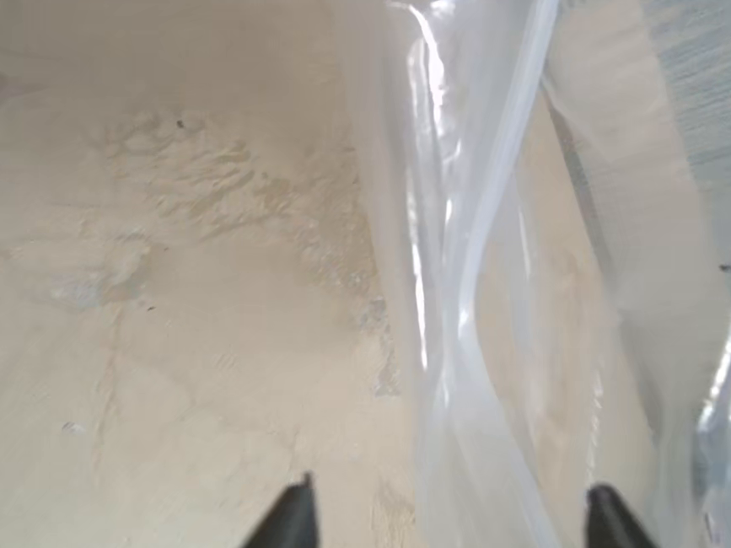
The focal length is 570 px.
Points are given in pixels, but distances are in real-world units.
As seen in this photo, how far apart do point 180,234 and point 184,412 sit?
73 mm

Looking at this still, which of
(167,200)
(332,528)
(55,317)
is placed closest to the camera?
(55,317)

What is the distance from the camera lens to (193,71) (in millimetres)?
288

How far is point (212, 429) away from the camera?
0.274 meters

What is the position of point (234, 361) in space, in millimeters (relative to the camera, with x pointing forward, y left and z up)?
(285, 58, -36)

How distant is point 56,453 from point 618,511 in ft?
0.698

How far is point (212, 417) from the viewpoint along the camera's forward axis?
0.902ft

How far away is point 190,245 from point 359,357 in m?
0.112

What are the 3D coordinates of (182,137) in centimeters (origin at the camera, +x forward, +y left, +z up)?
(28.1, 8.5, 6.3)

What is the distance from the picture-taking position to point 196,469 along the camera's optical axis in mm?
268

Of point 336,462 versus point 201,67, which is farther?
point 336,462

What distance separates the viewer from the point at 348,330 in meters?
0.332

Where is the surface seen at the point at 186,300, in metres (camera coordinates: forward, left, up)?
(0.274, 0.078, -0.009)

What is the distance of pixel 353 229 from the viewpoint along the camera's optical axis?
344 mm

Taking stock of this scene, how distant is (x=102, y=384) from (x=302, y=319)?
0.096 meters

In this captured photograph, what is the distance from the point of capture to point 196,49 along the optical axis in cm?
29.1

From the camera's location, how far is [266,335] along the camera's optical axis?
29.7 cm

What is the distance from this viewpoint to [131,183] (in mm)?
263

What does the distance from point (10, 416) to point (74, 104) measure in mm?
114

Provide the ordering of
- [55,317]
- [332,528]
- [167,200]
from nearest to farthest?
[55,317]
[167,200]
[332,528]

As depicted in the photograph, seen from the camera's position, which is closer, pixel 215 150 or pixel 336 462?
pixel 215 150

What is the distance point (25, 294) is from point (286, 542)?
0.618 feet

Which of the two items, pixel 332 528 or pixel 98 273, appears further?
pixel 332 528
